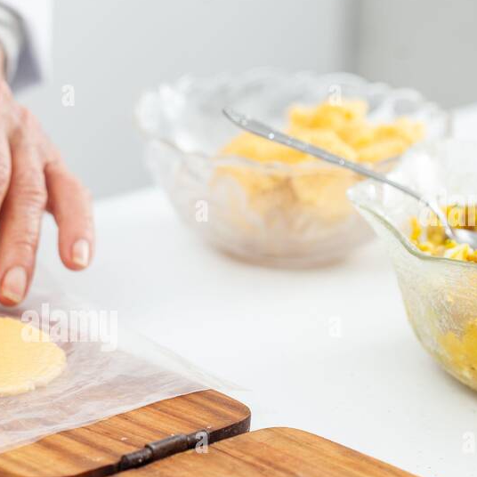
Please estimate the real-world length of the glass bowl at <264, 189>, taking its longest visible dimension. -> approximately 14.7cm
